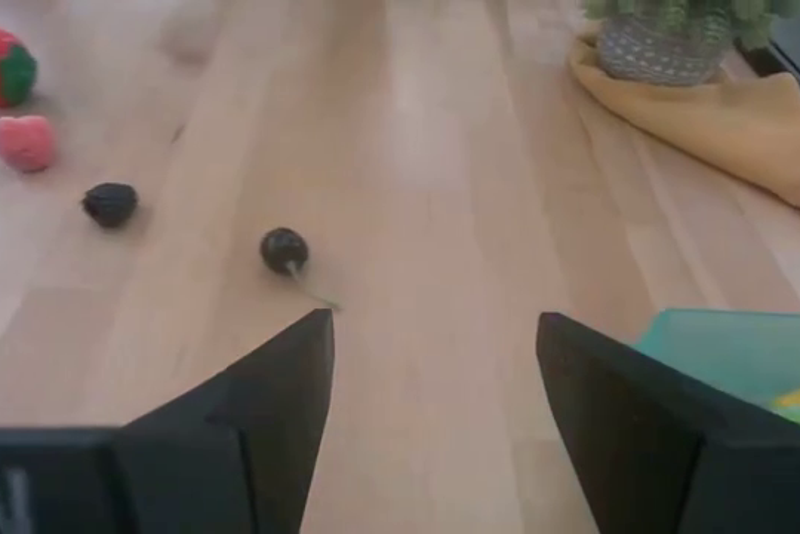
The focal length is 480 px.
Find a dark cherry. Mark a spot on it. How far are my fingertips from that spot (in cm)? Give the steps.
Where the fingertips would meet: pixel (436, 344), depth ≈ 10.9 cm
Dark cherry: pixel (285, 252), depth ≈ 24.5 cm
Forward = object depth - fingertip depth = 24.5 - 10.9 = 13.6 cm
Right of the fingertips ≈ -6.4 cm
Down from the fingertips ≈ -2.4 cm
Straight-line distance = sqrt(forward^2 + right^2 + down^2) = sqrt(13.6^2 + (-6.4)^2 + (-2.4)^2) = 15.2 cm
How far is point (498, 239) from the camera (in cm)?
28.6
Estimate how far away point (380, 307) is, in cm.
25.0
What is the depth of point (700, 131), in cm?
34.5
